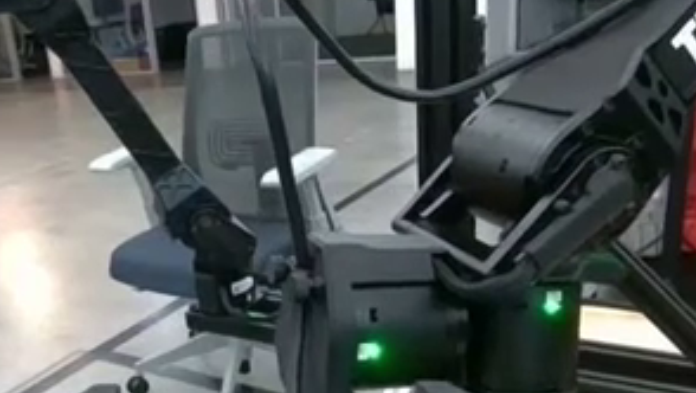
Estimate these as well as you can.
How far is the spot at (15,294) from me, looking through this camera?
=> roughly 3.09 metres
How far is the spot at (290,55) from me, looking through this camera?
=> roughly 2.23 metres
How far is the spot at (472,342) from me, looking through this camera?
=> roughly 0.35 metres
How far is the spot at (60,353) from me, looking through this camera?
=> roughly 2.52 metres
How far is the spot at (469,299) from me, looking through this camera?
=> roughly 0.34 metres
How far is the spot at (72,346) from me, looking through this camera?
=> roughly 2.58 metres
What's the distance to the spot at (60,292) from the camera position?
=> roughly 3.10 metres
